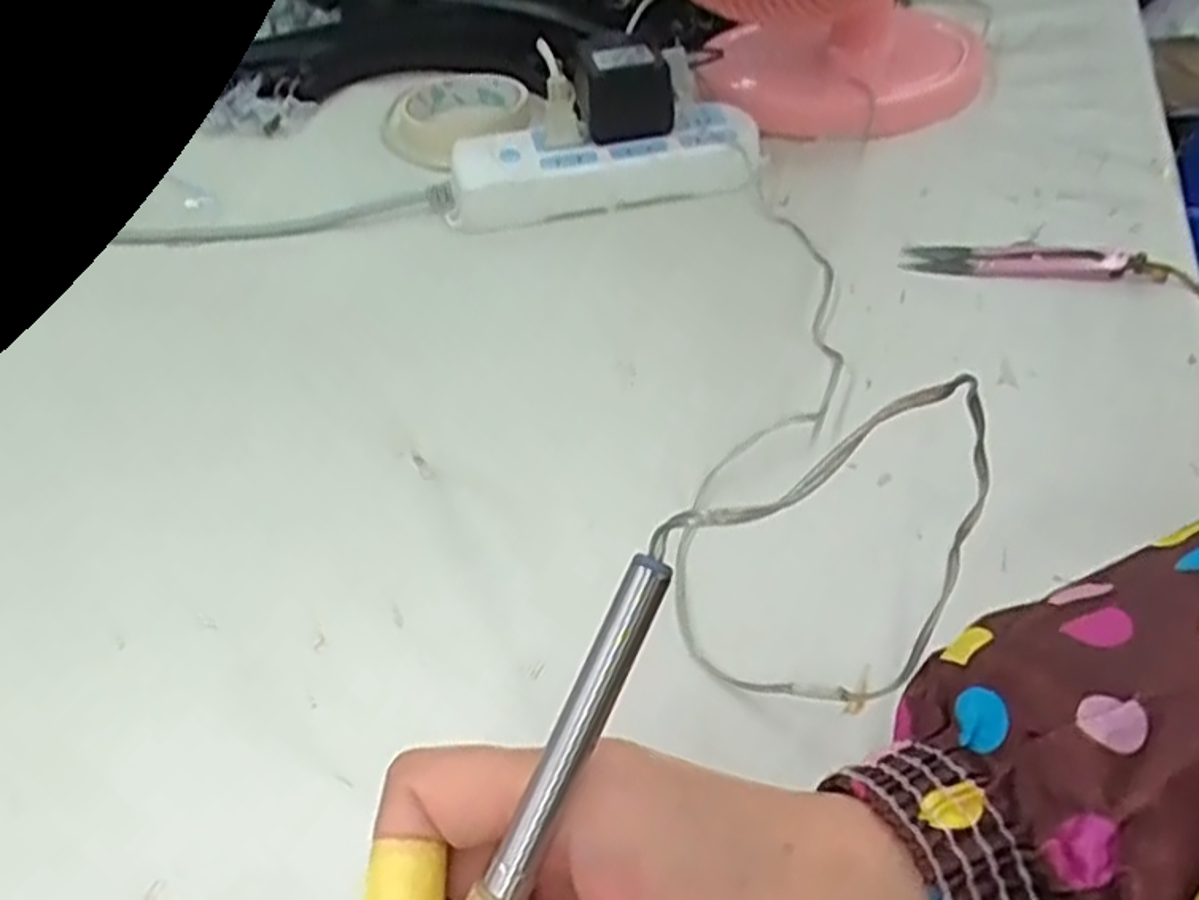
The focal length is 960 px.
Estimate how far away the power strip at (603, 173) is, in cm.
59.0
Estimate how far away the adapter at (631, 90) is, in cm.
58.0
